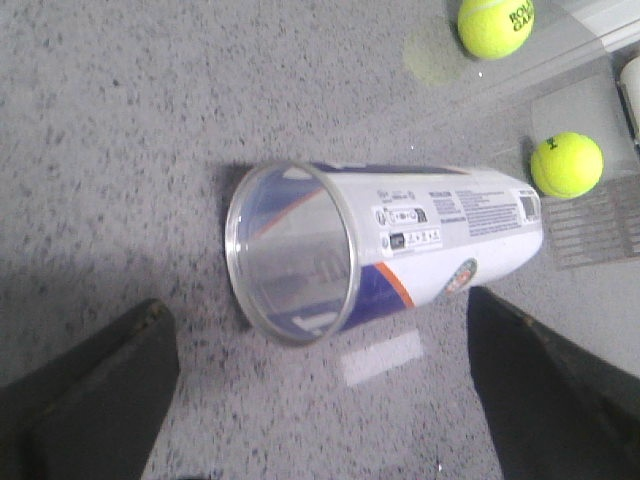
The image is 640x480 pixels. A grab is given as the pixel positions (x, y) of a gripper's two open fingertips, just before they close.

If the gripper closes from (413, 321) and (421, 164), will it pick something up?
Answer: Yes

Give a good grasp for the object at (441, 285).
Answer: [[407, 159], [436, 321]]

